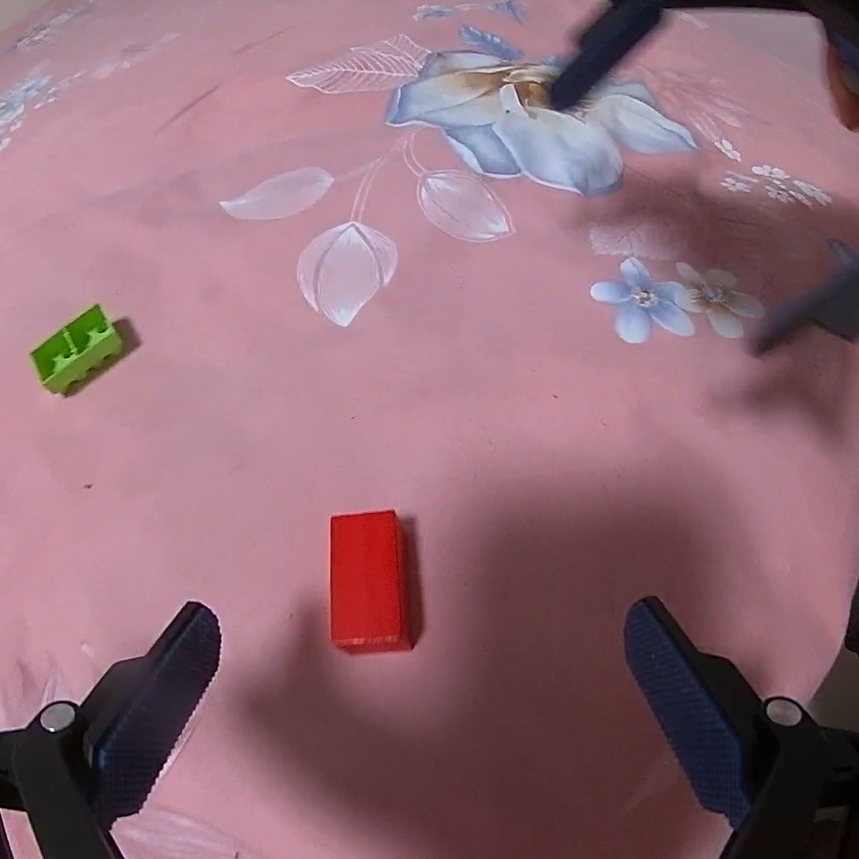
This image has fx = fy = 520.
right or left: where does the green block near column 80, row 351 have to go to get to the red block near column 368, row 585?
A) right
B) left
A
Hey, can you tell me if the red block near column 368, row 585 is wider than 5 centimetres?
A) No
B) Yes
A
As seen in the frame, should the red block near column 368, row 585 be carried up or down to reach the green block near column 80, row 351?
A) down
B) up
B
